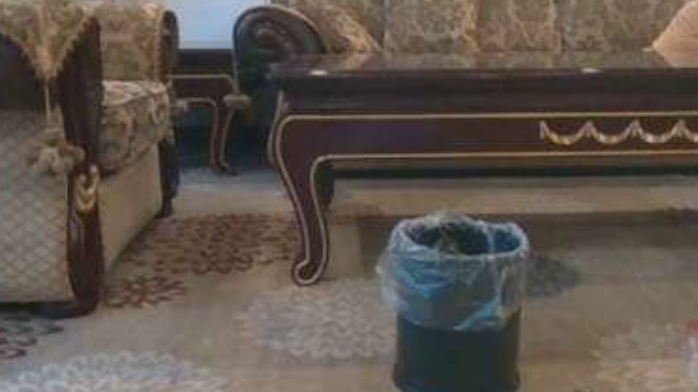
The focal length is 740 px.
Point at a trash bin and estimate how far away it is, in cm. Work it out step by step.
Position in the image: (453, 271)
Endpoints: (395, 306), (518, 316)
Size in the image = √((518 - 395)² + (316 - 306)²) = 123 px
Actual size ≈ 20.5 cm
Depth = focal length × actual size / size in the image = 740 × 20.5 / 123 = 123.3 cm
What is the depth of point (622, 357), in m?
1.425
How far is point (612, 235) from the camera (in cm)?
220.7
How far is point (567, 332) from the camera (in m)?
1.534
